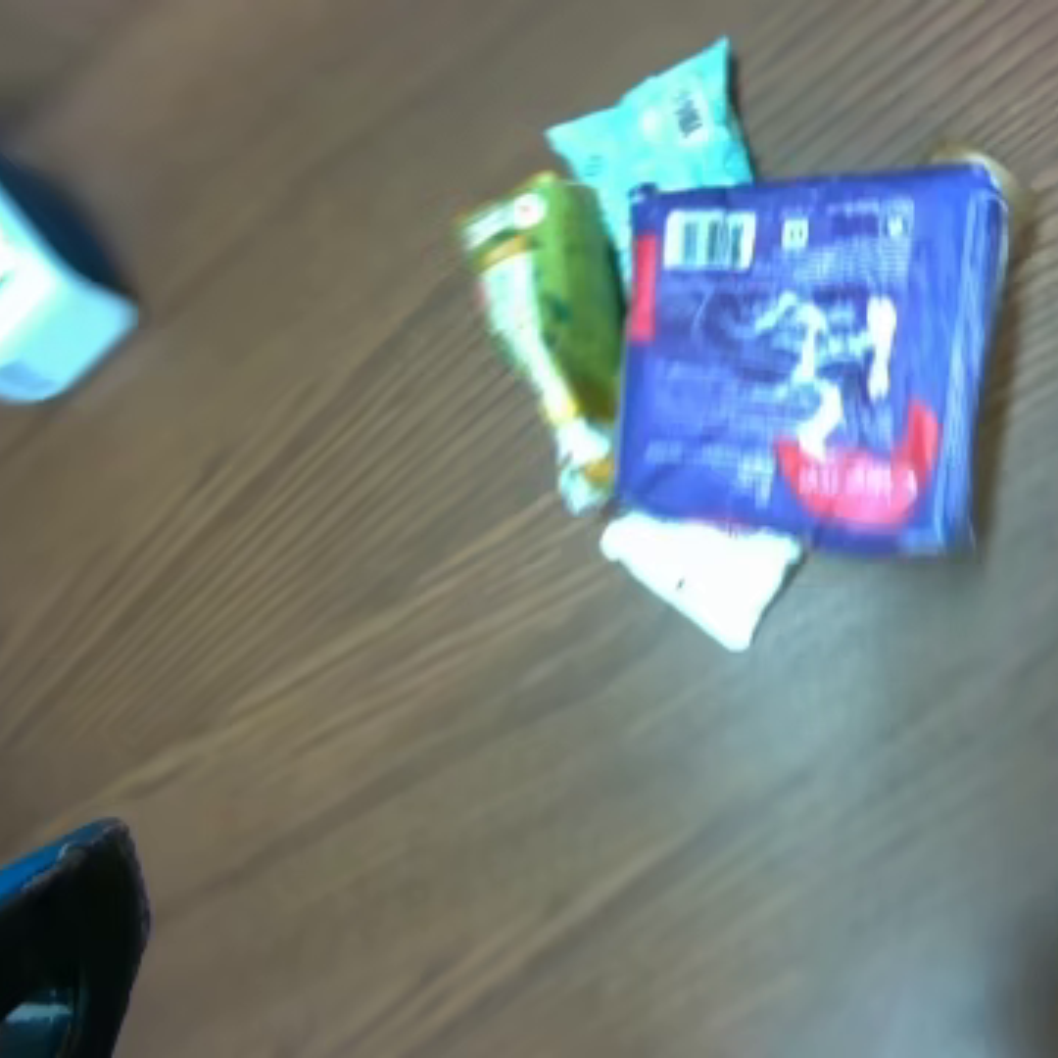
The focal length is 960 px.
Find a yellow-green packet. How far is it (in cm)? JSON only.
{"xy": [533, 236], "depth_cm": 40.1}
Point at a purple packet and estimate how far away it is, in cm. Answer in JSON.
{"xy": [815, 304], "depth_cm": 31.8}
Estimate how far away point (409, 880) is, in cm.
47.0
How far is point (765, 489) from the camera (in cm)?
33.3
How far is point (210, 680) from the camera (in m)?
0.513
